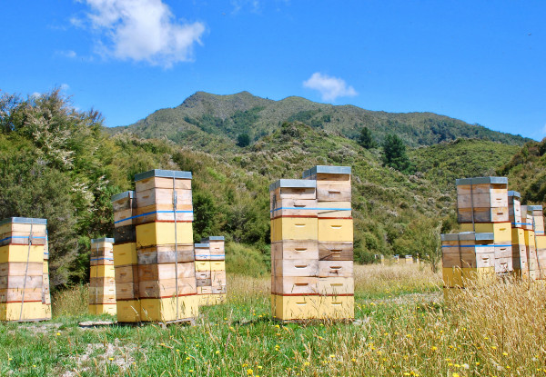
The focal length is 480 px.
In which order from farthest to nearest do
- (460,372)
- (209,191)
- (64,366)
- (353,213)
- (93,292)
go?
(353,213) → (209,191) → (93,292) → (64,366) → (460,372)

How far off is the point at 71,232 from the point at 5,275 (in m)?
8.21

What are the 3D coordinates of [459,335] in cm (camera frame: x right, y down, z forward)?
(184, 146, 476)

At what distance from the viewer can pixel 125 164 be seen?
96.2ft

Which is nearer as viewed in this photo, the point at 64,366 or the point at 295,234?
the point at 64,366

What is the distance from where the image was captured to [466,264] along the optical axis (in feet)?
28.2

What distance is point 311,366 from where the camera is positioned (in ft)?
11.7

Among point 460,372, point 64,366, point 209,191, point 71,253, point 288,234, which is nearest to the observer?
point 460,372

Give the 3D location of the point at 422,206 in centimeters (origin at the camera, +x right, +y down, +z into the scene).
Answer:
(1568, 191, 5047)

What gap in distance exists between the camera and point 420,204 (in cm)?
5069

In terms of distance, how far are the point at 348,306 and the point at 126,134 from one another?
36.6m

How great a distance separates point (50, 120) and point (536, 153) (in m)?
36.5

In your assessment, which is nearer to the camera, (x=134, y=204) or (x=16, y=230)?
(x=134, y=204)

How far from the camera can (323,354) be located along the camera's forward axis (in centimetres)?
429

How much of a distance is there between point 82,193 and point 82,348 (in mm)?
17486

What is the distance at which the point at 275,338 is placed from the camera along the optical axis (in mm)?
5781

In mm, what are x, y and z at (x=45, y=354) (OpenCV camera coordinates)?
(-2523, 1851, 5355)

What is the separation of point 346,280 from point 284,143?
187ft

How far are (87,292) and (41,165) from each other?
6330 millimetres

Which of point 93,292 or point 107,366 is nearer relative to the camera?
point 107,366

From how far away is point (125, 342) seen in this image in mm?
5918

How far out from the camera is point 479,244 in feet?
28.3

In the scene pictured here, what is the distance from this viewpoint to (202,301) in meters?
12.4
